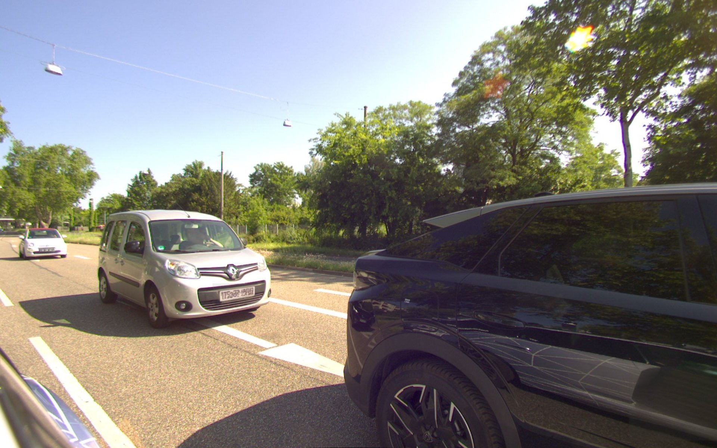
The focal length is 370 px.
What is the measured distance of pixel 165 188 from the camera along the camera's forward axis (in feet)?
176

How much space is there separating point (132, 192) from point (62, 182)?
13.6 meters

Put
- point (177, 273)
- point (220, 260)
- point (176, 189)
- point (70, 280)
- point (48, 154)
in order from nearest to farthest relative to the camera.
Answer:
point (177, 273) < point (220, 260) < point (70, 280) < point (176, 189) < point (48, 154)

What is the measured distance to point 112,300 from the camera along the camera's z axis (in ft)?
23.9

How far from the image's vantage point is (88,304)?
23.7 feet

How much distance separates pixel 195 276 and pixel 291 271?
690 centimetres

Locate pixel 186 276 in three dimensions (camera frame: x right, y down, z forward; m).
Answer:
(-2.32, 0.73, 5.18)

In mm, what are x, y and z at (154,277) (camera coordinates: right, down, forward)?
(-2832, 758, 5321)

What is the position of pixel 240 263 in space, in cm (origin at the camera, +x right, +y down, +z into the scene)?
(-172, 60, 572)

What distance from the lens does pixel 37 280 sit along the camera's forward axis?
35.1ft

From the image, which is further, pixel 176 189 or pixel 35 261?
pixel 176 189

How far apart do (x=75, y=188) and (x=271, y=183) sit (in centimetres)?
4681

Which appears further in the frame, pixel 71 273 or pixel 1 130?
pixel 1 130

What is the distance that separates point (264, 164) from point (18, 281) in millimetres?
54288

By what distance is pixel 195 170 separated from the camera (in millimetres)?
56882

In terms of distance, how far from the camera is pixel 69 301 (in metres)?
7.54

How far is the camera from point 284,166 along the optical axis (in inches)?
2454

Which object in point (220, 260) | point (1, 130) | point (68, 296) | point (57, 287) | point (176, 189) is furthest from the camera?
point (176, 189)

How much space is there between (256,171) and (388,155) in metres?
45.4

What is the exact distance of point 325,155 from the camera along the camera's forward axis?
26.1 m

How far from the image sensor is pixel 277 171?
211 ft

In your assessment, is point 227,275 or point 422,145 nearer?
point 227,275

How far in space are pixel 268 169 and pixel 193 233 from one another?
5616 centimetres
